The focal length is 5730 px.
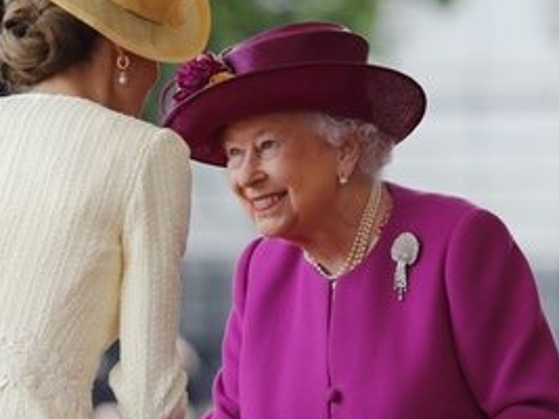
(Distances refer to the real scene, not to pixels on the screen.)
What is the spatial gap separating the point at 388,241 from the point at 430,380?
29 centimetres

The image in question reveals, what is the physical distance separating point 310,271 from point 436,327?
0.44 metres

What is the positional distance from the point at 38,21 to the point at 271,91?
1.17 meters

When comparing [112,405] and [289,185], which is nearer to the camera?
[289,185]

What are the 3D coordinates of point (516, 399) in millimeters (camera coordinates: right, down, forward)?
(384, 307, 9306)

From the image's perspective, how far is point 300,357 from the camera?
31.9ft

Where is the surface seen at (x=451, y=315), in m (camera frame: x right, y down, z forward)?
(0.28, 0.17, 9.41)

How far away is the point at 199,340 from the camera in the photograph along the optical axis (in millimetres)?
49051

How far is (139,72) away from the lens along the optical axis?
8.39m

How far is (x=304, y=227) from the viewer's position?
953 centimetres

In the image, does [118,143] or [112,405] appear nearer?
[118,143]

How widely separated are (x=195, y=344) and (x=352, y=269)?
39.3 metres

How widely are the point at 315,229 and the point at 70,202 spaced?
4.98 ft

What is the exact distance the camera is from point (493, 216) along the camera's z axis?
9.51 metres

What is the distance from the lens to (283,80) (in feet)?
30.7

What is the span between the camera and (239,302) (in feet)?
32.8

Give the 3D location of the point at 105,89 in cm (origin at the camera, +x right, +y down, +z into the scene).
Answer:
(-25, -18, 835)

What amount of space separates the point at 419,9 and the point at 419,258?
54.8 m

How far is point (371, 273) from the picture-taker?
31.4 ft

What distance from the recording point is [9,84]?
8.48 m
